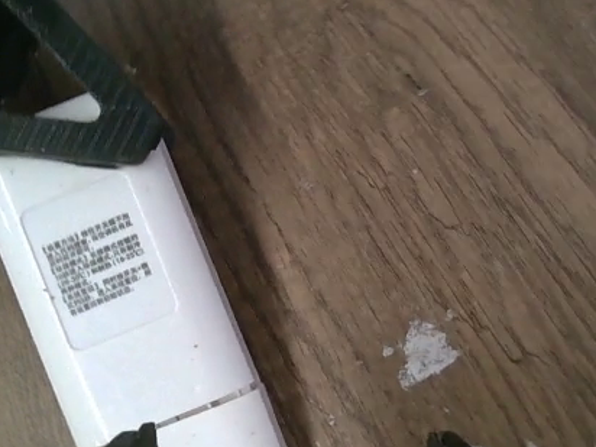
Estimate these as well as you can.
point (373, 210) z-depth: 18.5 centimeters.
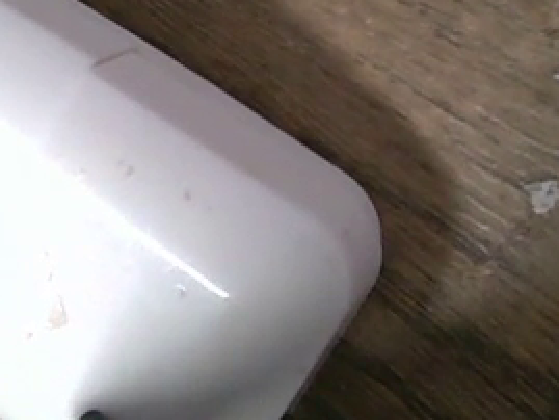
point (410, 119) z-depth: 8.5 centimeters.
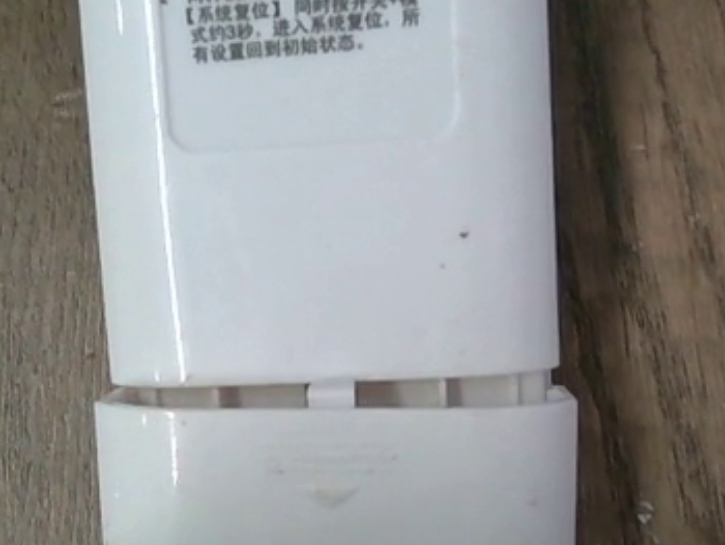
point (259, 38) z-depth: 8.9 centimeters.
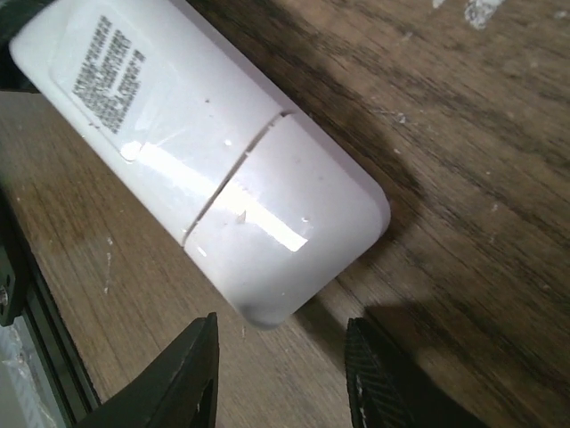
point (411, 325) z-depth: 8.8 centimeters.
